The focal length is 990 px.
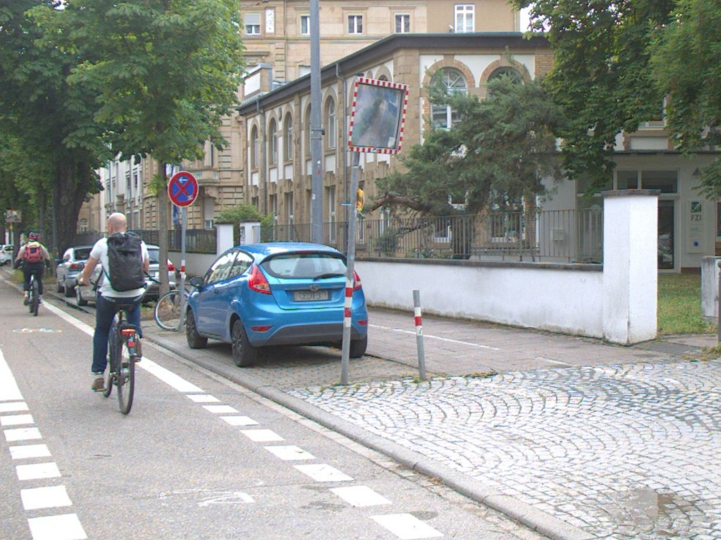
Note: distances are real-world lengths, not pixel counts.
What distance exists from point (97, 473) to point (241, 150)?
56.1m

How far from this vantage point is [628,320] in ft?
41.2

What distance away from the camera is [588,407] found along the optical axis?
866cm

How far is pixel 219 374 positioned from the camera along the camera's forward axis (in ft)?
39.8

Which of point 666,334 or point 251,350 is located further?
point 666,334

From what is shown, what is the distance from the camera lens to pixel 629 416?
837cm

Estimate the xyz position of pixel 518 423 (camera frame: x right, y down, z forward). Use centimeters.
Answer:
(135, 126, 842)

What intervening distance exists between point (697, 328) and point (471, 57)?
21470 mm

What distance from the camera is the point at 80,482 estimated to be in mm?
6503

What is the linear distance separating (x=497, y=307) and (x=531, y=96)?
12464mm

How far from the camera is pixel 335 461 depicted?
713cm

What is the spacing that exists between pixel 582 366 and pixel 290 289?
361 cm

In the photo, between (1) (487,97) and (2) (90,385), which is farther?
(1) (487,97)

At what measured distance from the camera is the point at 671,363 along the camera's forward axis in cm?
1077

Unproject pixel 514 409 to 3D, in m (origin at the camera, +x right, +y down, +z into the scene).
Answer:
(1.39, 1.20, 8.87)

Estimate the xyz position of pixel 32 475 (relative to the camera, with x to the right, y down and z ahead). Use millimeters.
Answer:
(-2110, 1271, 6648)

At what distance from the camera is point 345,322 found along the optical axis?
1229 cm

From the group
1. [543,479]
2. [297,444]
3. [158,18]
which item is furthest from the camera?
[158,18]

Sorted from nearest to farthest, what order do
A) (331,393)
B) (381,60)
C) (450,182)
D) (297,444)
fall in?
1. (297,444)
2. (331,393)
3. (450,182)
4. (381,60)

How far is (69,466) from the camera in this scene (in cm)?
687

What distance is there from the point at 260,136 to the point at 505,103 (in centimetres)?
2473

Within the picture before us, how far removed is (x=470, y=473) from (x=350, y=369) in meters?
4.92

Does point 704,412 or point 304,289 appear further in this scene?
point 304,289
